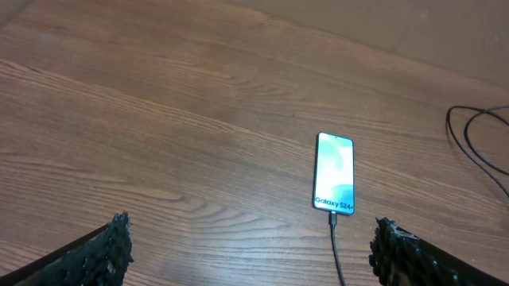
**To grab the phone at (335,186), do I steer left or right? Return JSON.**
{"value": "right"}

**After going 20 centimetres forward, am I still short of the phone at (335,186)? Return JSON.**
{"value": true}

